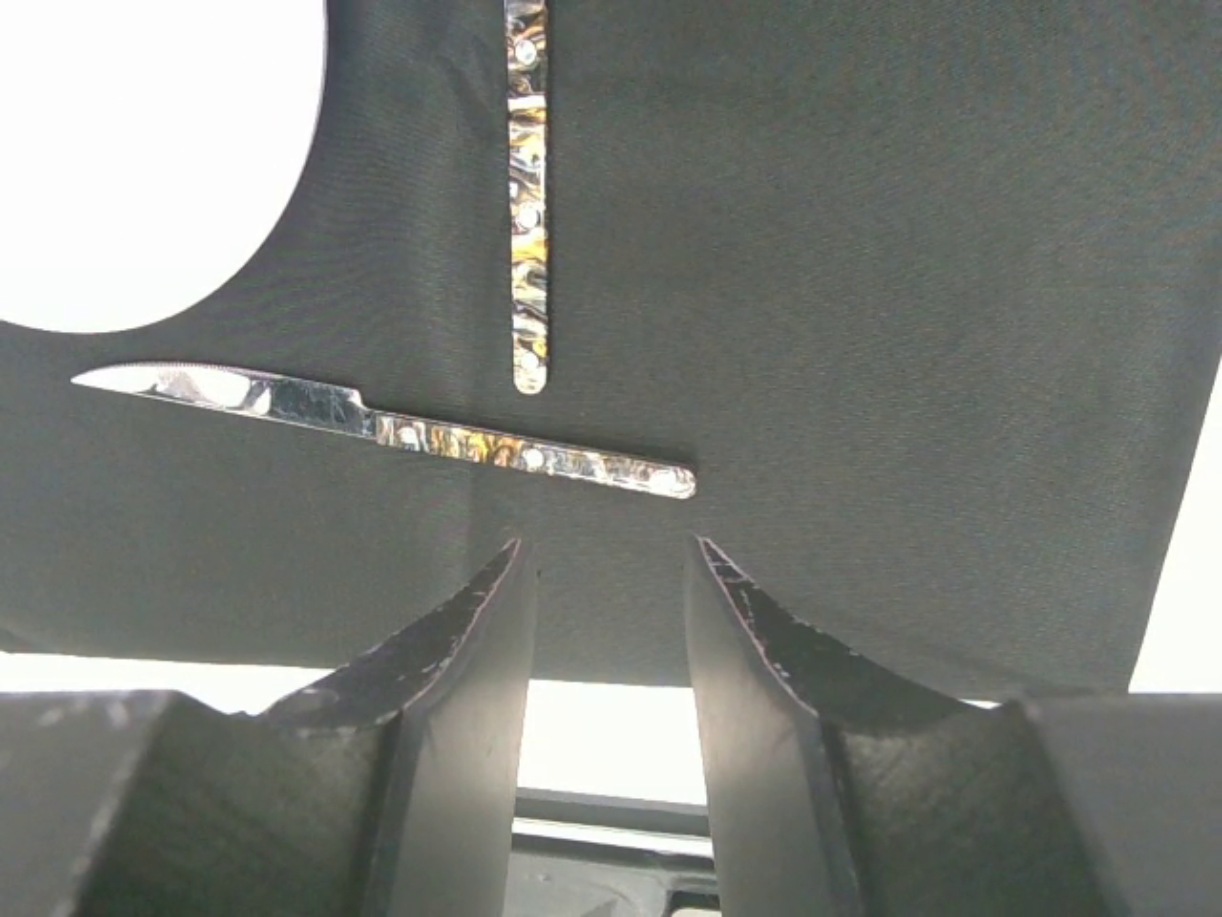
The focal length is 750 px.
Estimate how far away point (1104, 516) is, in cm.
24.8
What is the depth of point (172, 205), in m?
0.245
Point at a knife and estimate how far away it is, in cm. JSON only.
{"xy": [316, 405], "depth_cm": 26.9}
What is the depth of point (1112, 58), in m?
0.202
